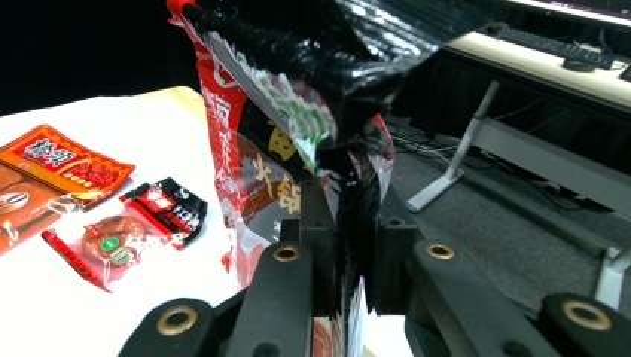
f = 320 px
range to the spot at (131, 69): 1.28 m
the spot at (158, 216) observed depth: 0.39 m
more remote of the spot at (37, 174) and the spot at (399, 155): the spot at (399, 155)
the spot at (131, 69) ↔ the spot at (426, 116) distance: 1.65 m
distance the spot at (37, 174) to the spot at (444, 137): 2.05 m
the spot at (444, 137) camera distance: 2.07 m
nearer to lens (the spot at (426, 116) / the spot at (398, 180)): the spot at (398, 180)
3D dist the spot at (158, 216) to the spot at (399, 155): 1.65 m
